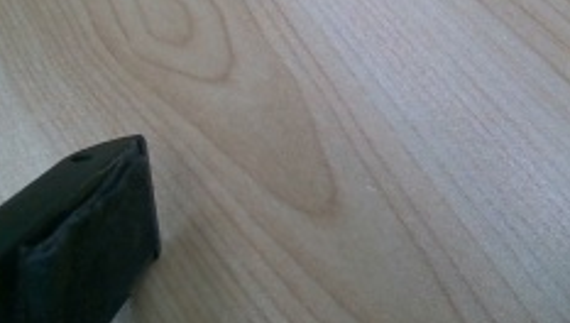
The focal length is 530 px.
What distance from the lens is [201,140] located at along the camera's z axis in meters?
0.108

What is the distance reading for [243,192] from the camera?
0.339 feet

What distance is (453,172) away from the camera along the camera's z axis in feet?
0.323

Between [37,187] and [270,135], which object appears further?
[270,135]

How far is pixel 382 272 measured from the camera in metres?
0.094

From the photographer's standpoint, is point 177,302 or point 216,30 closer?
point 177,302

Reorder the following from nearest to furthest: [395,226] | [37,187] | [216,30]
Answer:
[37,187]
[395,226]
[216,30]

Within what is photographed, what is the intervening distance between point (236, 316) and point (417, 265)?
3.2cm

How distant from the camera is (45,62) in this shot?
0.121 m

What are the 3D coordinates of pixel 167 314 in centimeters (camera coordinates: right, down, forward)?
(-1.9, 2.6, 9.7)

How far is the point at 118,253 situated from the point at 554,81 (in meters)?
0.086

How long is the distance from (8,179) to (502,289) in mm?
95

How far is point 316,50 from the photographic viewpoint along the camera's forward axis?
0.113 meters

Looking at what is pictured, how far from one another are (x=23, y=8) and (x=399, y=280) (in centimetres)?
10.3

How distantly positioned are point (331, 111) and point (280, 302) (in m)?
0.038

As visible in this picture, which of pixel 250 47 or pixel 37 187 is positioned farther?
pixel 250 47

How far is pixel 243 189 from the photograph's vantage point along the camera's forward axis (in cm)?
10.3

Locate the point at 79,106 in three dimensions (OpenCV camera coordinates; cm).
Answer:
(-4.1, -1.2, 11.6)

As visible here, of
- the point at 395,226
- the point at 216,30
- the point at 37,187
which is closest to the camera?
the point at 37,187

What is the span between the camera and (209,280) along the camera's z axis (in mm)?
98

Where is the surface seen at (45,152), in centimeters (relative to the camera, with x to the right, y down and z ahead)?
(-4.6, -0.2, 11.2)

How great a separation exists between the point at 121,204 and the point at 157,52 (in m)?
0.051

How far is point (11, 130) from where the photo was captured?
115mm
